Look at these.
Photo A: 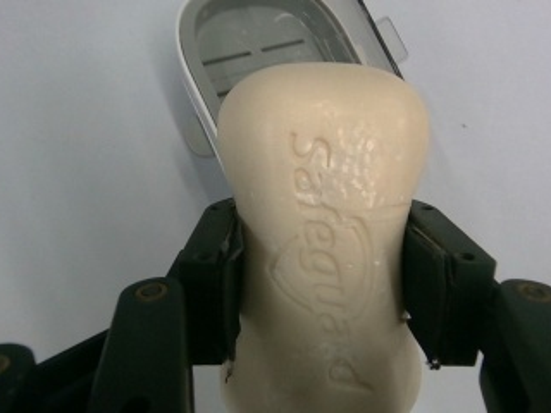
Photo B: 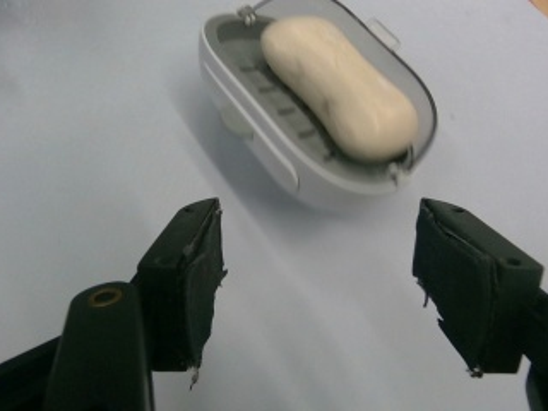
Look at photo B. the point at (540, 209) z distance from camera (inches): 8.6
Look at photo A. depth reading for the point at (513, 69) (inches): 9.2
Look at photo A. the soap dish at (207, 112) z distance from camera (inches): 6.0
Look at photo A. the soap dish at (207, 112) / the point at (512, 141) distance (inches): 7.5
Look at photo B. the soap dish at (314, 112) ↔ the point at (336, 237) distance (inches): 2.8
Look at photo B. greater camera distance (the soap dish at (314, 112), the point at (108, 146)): point at (108, 146)
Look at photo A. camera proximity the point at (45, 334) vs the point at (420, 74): point at (45, 334)
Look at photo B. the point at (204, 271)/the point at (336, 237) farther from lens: point at (336, 237)
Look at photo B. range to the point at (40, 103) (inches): 9.1
